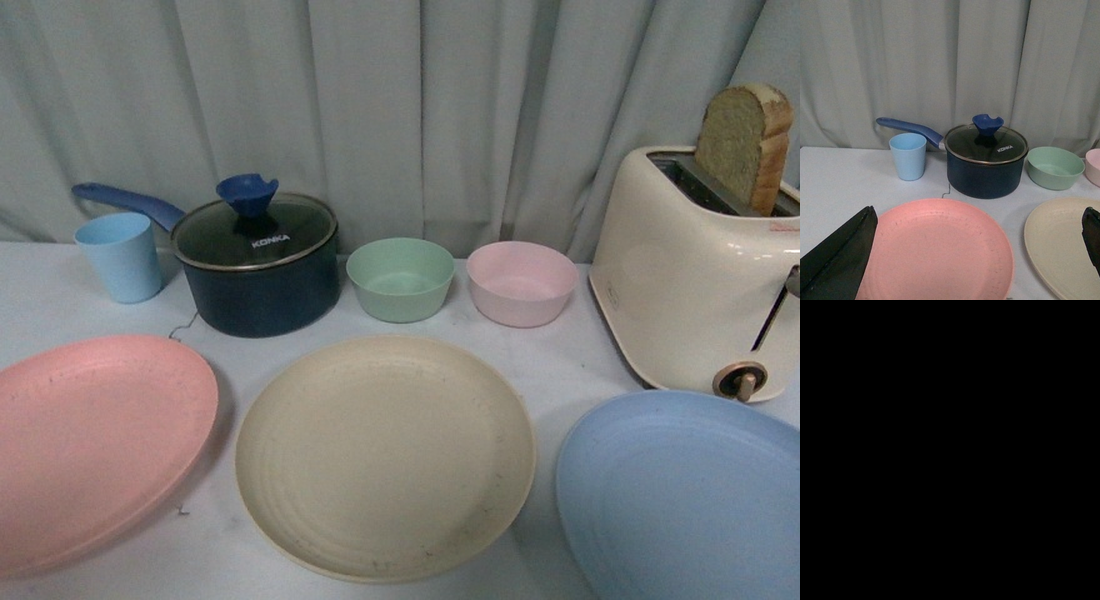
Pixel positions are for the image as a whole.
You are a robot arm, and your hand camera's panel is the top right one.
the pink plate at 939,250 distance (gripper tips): 32.0 cm.
